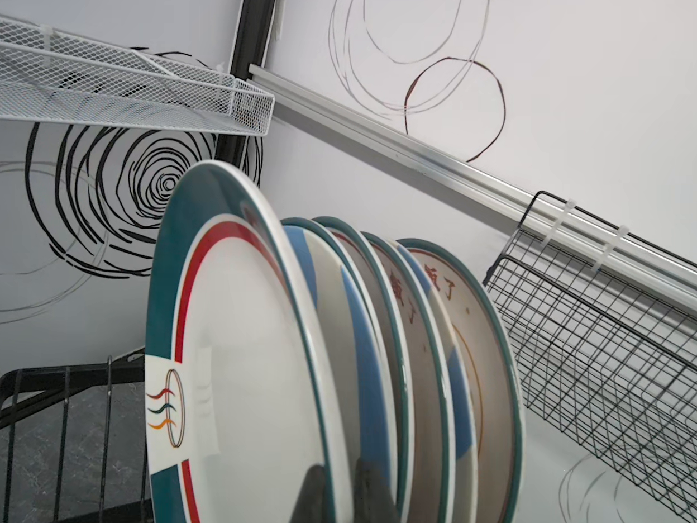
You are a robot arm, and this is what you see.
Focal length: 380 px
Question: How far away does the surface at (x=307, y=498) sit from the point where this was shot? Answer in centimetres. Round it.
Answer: Around 8cm

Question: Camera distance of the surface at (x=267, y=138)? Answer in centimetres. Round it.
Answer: Around 60cm

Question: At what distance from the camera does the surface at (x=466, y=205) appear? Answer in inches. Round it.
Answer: Around 18in

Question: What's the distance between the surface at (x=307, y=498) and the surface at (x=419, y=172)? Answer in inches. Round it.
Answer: Around 17in

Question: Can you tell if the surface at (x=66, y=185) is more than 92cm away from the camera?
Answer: No

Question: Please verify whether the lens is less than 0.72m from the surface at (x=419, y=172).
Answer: Yes

